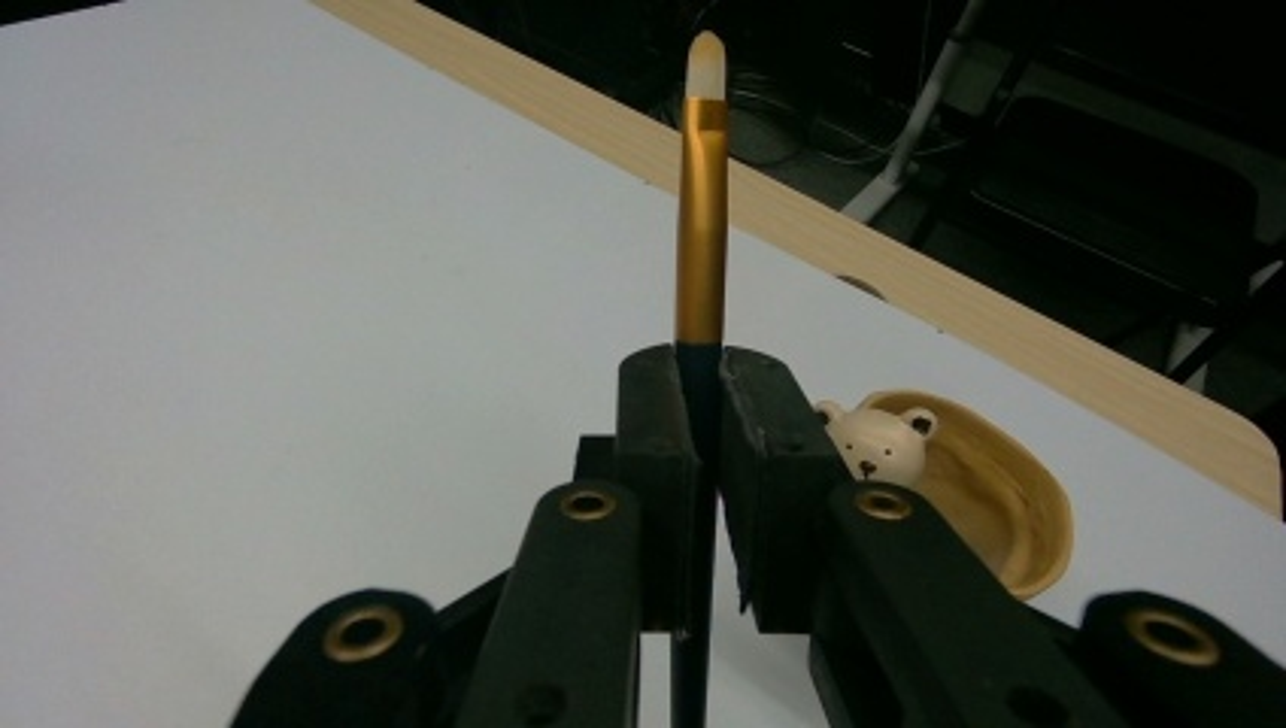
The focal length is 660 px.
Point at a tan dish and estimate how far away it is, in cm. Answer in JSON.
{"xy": [993, 492], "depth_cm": 23.2}
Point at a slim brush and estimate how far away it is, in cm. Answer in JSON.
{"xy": [702, 198], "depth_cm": 8.5}
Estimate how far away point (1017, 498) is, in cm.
22.5
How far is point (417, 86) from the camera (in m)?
0.469
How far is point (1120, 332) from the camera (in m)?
1.439
